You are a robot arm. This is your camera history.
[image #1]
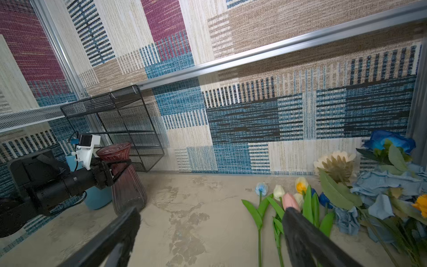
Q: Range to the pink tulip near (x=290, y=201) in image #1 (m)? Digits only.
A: 0.358
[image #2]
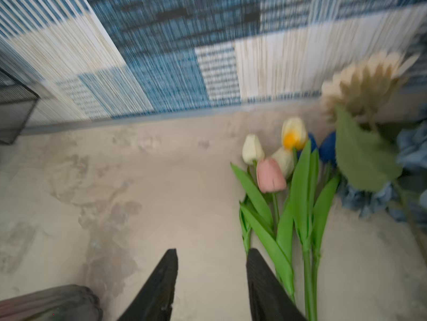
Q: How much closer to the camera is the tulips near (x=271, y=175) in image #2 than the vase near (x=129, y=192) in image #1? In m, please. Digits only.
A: 0.272
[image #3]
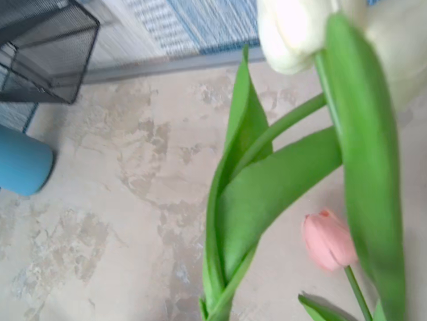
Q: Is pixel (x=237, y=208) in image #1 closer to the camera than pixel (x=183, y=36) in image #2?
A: No.
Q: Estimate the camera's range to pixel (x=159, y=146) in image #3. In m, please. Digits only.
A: 0.409
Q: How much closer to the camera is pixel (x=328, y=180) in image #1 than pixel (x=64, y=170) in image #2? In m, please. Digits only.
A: 0.055
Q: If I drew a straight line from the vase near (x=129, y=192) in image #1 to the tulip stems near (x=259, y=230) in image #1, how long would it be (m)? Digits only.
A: 0.418
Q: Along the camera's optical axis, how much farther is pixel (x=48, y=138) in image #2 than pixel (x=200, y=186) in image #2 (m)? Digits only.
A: 0.174
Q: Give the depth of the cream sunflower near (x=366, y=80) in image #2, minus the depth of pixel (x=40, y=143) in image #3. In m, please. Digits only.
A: -0.344
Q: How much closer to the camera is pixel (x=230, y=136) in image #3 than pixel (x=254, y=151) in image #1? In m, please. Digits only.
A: 0.443
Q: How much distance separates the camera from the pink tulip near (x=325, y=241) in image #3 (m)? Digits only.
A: 0.205
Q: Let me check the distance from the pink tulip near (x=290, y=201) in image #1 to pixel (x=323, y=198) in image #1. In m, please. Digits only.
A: 0.093
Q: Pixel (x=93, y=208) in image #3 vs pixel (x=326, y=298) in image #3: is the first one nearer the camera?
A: No.
